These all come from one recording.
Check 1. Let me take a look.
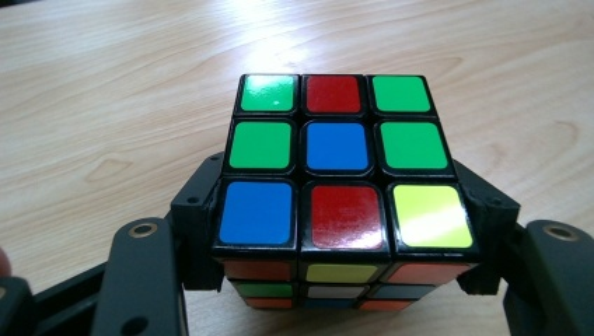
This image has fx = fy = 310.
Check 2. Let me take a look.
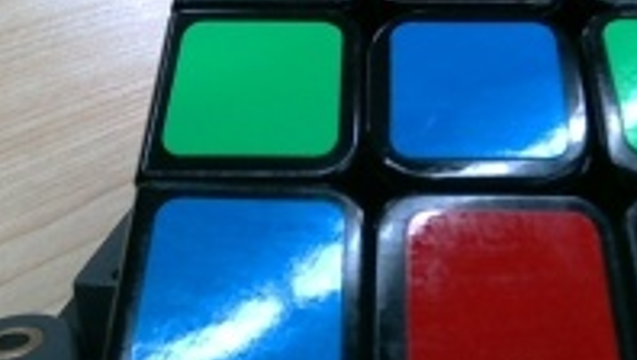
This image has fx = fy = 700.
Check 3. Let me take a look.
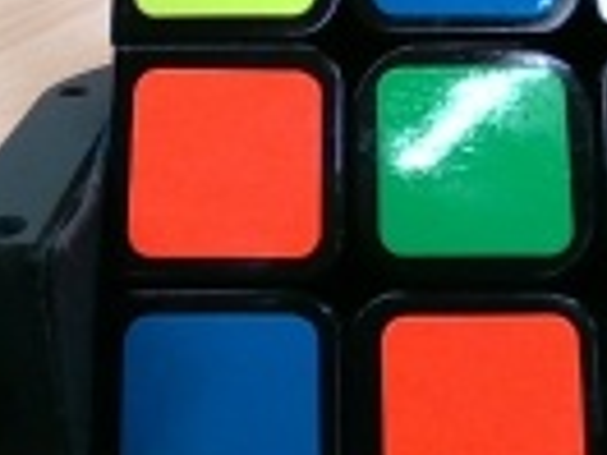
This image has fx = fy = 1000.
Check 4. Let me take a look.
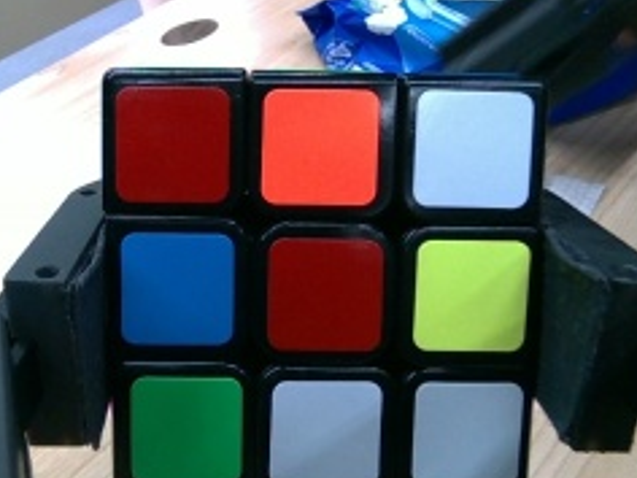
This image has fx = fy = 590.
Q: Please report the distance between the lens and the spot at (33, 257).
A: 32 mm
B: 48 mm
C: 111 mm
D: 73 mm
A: D
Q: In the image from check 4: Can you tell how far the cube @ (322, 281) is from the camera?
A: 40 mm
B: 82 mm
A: B
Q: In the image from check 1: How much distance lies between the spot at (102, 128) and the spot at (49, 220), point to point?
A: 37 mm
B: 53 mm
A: B
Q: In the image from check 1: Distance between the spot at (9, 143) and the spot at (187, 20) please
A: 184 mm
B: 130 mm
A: B
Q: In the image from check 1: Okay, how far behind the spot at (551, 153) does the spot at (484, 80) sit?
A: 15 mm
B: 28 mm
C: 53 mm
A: B
